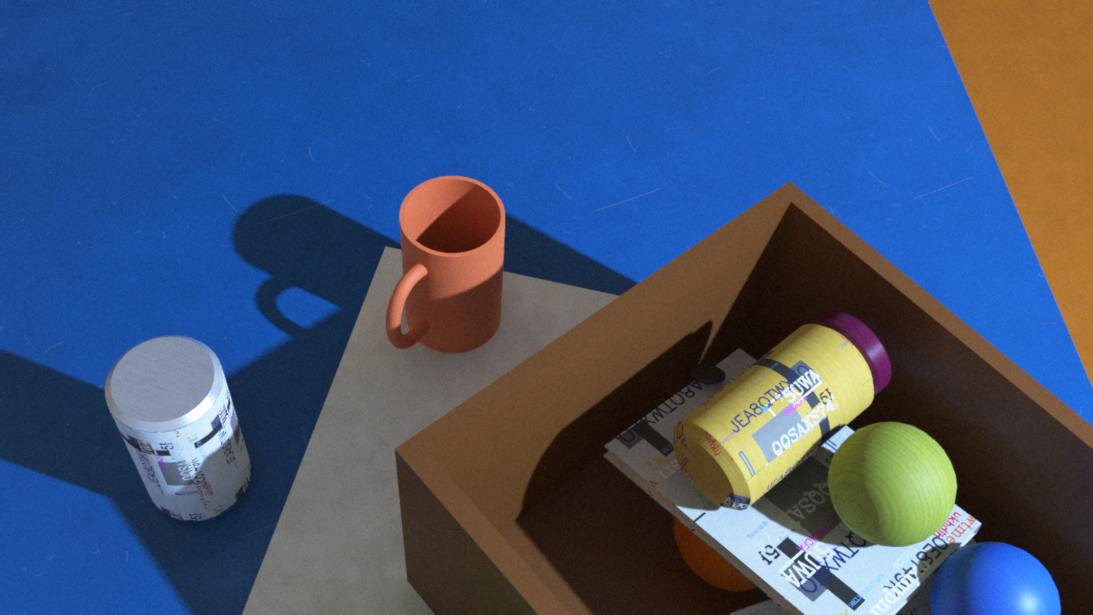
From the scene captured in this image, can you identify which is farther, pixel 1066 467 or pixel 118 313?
pixel 118 313

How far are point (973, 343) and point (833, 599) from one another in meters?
0.165

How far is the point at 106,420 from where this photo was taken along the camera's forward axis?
0.803m

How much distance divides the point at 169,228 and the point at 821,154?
0.524 m

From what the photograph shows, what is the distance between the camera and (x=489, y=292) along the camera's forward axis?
0.810 m

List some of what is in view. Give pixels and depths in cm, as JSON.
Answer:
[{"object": "jar", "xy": [781, 410], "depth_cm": 65.3}, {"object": "can", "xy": [179, 426], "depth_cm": 67.0}]

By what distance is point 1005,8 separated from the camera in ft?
8.444

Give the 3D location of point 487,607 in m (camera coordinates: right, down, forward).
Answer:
(-0.031, 0.158, 0.629)

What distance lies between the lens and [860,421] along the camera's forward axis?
0.786m

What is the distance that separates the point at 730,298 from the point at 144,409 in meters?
0.364

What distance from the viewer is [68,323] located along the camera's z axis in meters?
0.847

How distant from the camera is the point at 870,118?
101.4cm

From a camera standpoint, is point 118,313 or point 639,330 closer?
point 639,330

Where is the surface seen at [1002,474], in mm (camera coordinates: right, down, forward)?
(269, 99, 703)

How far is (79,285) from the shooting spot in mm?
866

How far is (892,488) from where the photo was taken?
62.4 centimetres

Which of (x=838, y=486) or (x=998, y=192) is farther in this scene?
(x=998, y=192)

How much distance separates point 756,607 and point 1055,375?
336 mm
